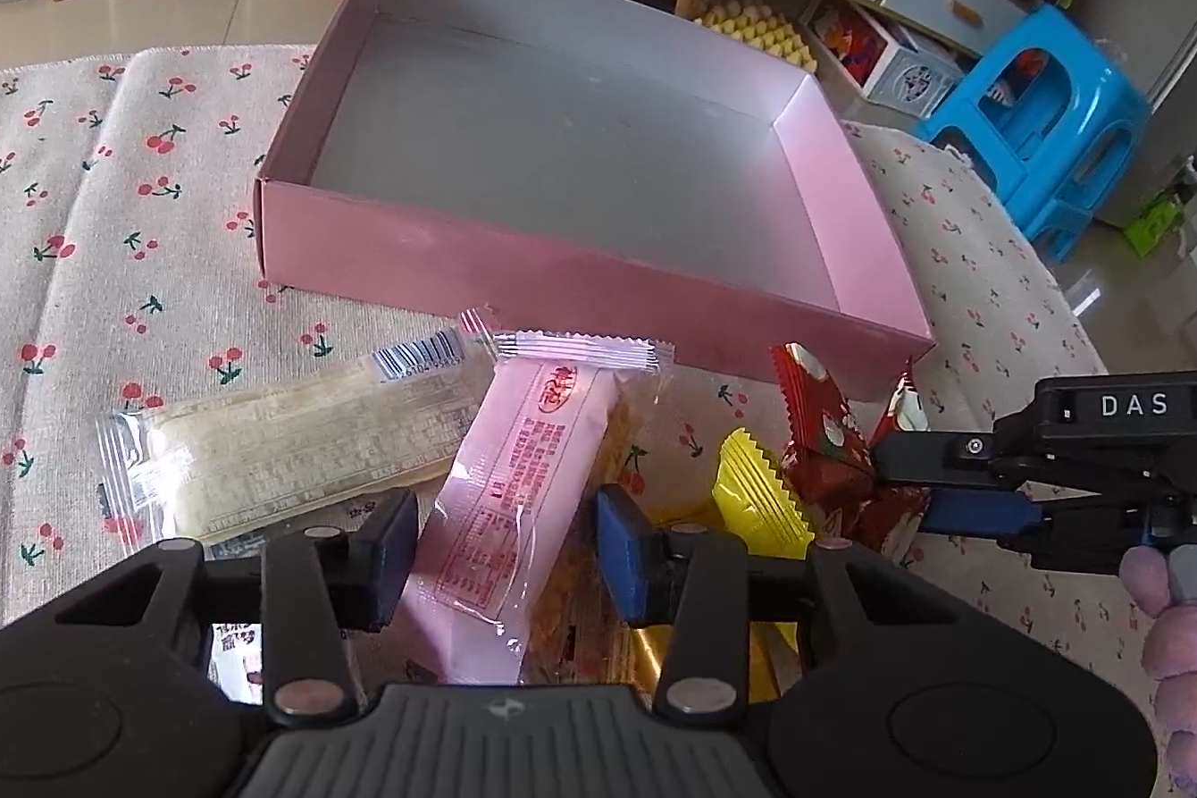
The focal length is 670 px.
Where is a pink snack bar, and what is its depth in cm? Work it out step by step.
Position in the image: (506, 508)
Endpoints: (440, 494), (564, 538)
Size in pixels = sqrt((564 - 440)^2 + (538 - 494)^2) = 132 px
Physical size: about 2.9 cm
Depth = focal length * physical size / size in pixels = 670 * 2.9 / 132 = 14.7 cm
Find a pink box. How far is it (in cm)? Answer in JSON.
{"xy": [551, 153], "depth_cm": 28.1}
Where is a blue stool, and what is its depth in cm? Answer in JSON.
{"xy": [1052, 149], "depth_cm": 88.3}
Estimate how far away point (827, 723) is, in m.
0.052
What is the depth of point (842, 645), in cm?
6.4
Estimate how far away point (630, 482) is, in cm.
19.9
